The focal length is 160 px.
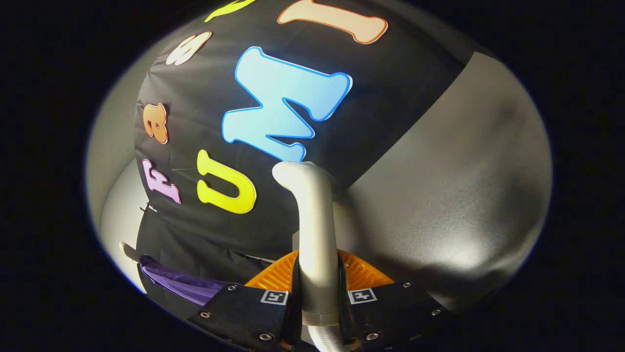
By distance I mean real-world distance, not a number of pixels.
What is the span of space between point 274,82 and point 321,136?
0.723ft

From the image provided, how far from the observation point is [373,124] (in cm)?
38.8

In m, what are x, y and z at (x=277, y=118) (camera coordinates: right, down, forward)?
(-0.112, -0.205, 0.403)

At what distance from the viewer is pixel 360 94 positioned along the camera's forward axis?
13.25 inches

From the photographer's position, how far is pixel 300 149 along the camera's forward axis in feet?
1.531

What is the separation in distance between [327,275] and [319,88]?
420mm

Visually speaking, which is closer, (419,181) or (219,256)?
(419,181)

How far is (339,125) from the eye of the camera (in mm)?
405

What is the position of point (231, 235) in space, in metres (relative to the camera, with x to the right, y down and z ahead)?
(-0.513, 0.363, 0.800)

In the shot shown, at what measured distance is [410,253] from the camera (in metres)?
0.104

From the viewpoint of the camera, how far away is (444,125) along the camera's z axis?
0.320 ft

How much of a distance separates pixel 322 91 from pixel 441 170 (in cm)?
36.0

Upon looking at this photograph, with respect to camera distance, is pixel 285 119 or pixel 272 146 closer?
pixel 285 119

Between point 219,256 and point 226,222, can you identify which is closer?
point 226,222

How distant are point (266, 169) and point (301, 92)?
315 mm

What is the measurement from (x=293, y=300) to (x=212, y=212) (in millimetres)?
849

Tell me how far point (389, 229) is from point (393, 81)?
0.401m

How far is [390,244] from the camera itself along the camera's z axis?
12.5 centimetres

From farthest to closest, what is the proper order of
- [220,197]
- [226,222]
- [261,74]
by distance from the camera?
[226,222] > [220,197] > [261,74]

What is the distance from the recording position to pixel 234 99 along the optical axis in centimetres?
36.2

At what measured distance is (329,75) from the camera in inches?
12.16

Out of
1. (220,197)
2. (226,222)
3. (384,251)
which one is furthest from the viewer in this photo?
(226,222)

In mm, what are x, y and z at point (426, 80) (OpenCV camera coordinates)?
(294, -314, 265)
